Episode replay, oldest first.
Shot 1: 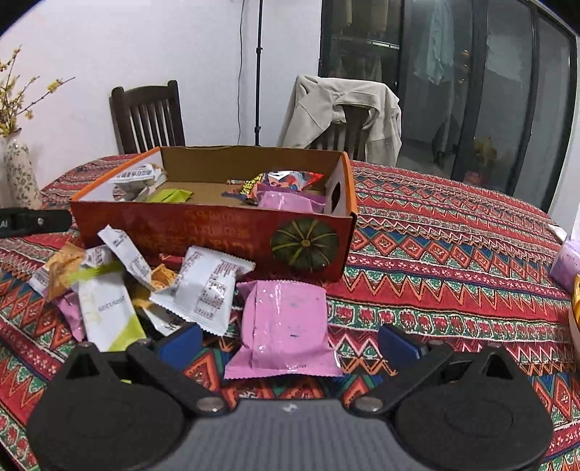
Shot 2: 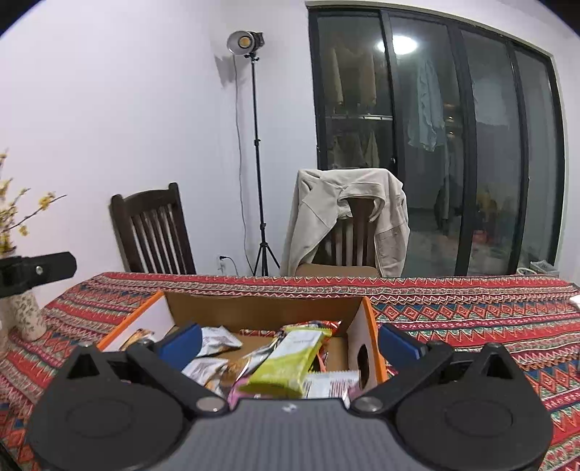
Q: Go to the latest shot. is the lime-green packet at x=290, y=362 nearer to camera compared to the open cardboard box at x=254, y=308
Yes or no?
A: yes
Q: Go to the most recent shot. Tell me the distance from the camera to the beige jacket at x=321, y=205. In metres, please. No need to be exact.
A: 1.17 m
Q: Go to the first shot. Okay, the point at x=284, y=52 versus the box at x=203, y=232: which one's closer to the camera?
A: the box at x=203, y=232
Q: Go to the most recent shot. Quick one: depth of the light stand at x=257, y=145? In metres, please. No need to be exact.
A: 1.59 m
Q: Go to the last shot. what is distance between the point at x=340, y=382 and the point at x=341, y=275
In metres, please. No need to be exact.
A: 0.97 m
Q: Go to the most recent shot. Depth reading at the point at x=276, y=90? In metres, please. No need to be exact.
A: 1.54 m
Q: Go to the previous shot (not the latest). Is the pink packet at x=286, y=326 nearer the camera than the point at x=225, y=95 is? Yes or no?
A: yes
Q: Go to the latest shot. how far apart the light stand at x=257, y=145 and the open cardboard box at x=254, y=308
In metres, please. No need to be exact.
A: 1.45 m
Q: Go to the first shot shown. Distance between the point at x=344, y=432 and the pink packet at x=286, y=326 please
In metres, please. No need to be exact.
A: 0.14 m
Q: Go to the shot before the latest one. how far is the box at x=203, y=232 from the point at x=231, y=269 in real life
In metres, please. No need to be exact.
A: 0.05 m
